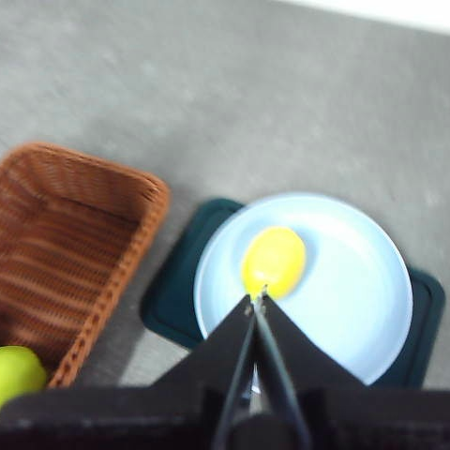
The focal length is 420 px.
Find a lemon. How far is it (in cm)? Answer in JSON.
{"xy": [273, 261], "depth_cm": 37.8}
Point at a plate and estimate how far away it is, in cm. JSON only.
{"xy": [362, 291], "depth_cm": 40.7}
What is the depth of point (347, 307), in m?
0.40
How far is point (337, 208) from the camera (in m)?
0.43
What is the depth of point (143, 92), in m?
0.58
